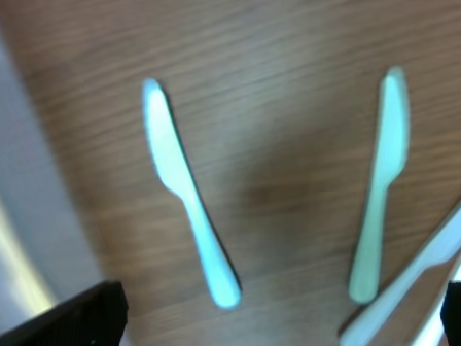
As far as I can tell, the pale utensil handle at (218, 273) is 27cm from the camera.
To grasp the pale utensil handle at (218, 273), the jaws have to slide left.
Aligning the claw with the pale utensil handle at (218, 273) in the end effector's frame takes 5cm to the left and 11cm down.
